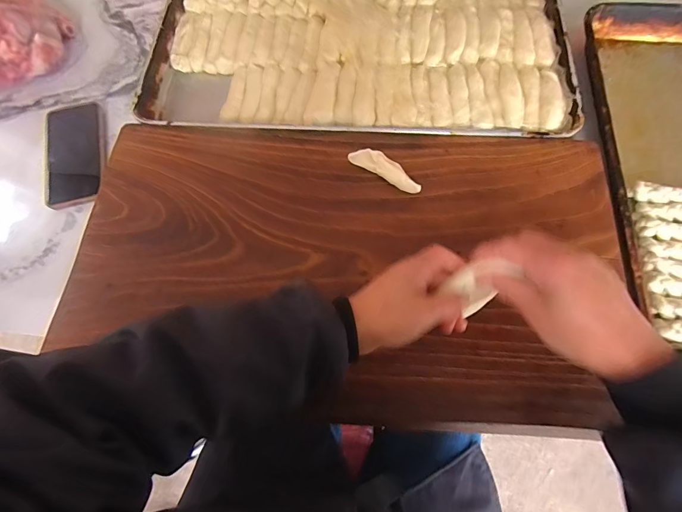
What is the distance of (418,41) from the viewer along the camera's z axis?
21.00 inches

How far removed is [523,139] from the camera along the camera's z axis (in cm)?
46.4

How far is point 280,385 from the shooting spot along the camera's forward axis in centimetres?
26.6

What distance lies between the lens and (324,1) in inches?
22.40

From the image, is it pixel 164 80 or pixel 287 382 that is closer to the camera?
pixel 287 382

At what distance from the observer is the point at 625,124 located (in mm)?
524

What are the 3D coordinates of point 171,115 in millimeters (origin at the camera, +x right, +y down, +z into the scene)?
(-262, -217, 566)

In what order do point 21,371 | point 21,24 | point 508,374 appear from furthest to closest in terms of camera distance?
1. point 21,24
2. point 508,374
3. point 21,371

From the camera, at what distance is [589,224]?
1.373 ft

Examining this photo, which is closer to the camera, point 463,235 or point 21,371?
point 21,371

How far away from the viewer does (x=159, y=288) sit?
41.1 cm

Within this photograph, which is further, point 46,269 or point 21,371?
point 46,269

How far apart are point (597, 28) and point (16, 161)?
0.921 meters

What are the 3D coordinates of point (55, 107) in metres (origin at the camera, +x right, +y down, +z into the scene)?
(-0.441, -0.229, 0.566)

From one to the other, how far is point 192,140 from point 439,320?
0.382 metres

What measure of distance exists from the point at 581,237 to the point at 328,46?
434 millimetres

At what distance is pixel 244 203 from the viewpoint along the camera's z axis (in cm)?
43.9

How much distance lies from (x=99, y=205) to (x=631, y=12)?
2.618 feet

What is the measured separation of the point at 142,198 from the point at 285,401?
320mm

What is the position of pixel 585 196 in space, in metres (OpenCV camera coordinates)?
(0.286, -0.070, 0.429)

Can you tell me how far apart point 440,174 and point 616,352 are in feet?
0.878

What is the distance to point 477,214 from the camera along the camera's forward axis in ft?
1.386

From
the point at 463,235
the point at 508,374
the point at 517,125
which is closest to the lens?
the point at 508,374
